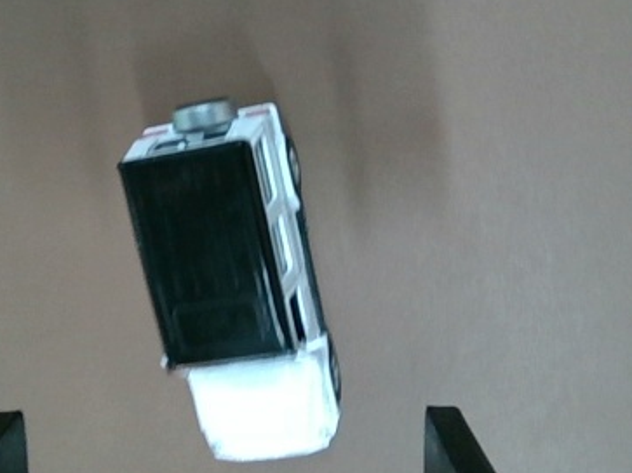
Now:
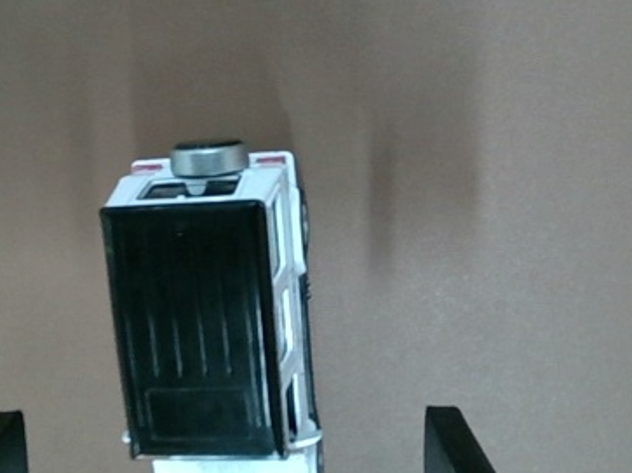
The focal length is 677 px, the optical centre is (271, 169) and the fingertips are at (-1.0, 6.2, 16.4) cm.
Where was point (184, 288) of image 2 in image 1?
[192, 220]
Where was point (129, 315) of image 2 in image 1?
[151, 247]
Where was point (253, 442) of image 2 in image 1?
[266, 344]
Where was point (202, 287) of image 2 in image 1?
[207, 218]
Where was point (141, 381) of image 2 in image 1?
[168, 303]
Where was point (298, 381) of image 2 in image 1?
[303, 297]
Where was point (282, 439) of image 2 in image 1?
[292, 340]
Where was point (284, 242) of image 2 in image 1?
[274, 177]
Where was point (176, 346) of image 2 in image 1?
[192, 270]
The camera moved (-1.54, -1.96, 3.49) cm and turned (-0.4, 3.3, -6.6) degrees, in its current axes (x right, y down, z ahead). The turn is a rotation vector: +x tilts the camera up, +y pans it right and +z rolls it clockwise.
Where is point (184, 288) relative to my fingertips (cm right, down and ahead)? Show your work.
In image 1: (192, 220)
Lens distortion: small
Without the rotation = (192, 220) rotated by (0.4, -3.3, 6.6) degrees = (147, 204)
Shift in y = 204 − 288 = -84 px
Pixels from centre = 204 − 169 = 35 px
Depth = (focal length × move down − pixels from centre × move ahead) / shift = (677 × (-1.96) − 35 × 3.49) / (-84) = (-1326.92 − 122.15) / (-84) = -1449.07 / (-84) = 17.3 cm
Right of the camera = (x − centre x) × depth / focal length = (184 − 271) × 17.3 / 677 = -2.2 cm
Down from the camera = (y − centre y) × depth / focal length = (288 − 169) × 17.3 / 677 = 3.0 cm
From the fingertips = (right, down, depth) − fingertips = (-2.2, 3.0, 17.3) − (-1.0, 6.2, 16.4) = (-1.2, -3.2, 0.9) cm
Would the fingertips close on that exact spot? no
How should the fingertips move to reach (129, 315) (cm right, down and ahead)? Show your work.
In image 1: (151, 247)
Lens distortion: small
Without the rotation = (151, 247) rotated by (0.4, -3.3, 6.6) degrees = (102, 226)
Shift in y = 226 − 315 = -89 px
Pixels from centre = 226 − 169 = 57 px
Depth = (focal length × move down − pixels from centre × move ahead) / shift = (677 × (-1.96) − 57 × 3.49) / (-89) = (-1326.92 − 198.93) / (-89) = -1525.85 / (-89) = 17.1 cm
Right of the camera = (x − centre x) × depth / focal length = (129 − 271) × 17.1 / 677 = -3.6 cm
Down from the camera = (y − centre y) × depth / focal length = (315 − 169) × 17.1 / 677 = 3.7 cm
From the fingertips = (right, down, depth) − fingertips = (-3.6, 3.7, 17.1) − (-1.0, 6.2, 16.4) = (-2.6, -2.5, 0.7) cm
Would the fingertips close on that exact spot? no
